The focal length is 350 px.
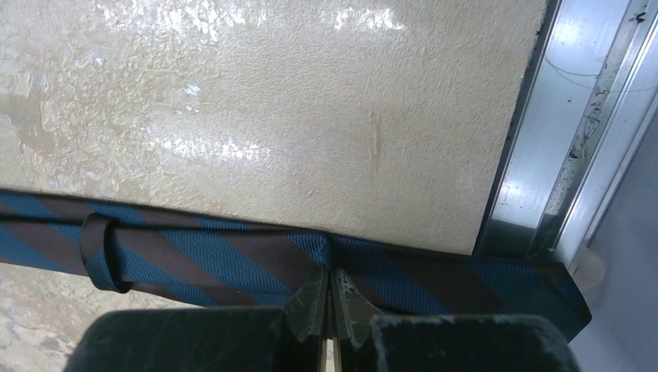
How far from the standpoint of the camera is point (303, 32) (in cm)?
11.9

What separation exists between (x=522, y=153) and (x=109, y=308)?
0.255 metres

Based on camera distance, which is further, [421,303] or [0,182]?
[0,182]

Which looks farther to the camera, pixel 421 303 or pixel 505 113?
pixel 421 303

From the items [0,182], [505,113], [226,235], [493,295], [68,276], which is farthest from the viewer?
[68,276]

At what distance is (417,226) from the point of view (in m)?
0.140

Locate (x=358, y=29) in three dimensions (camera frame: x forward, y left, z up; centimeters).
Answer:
(11.4, -1.0, 5.2)

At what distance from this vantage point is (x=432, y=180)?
130 mm

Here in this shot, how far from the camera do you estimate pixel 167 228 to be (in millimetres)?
167

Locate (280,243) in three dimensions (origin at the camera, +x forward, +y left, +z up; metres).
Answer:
(0.151, 0.021, -0.025)

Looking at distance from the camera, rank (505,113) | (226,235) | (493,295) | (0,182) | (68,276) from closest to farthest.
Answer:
(505,113), (493,295), (226,235), (0,182), (68,276)

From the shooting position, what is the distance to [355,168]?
13.6cm

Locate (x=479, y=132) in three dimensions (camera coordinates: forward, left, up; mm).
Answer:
(119, -52, 18)

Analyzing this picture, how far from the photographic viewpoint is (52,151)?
0.174 metres

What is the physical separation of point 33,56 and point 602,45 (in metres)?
0.220

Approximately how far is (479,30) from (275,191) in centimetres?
9.7

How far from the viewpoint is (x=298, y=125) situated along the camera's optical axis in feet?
0.441

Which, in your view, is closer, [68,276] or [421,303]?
[421,303]

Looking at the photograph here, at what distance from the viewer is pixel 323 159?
0.453 ft

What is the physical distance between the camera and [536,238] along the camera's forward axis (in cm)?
14.0

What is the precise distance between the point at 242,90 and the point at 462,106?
81mm

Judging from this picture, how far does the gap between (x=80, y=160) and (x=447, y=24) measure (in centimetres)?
17.7

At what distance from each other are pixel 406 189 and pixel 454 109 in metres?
0.035
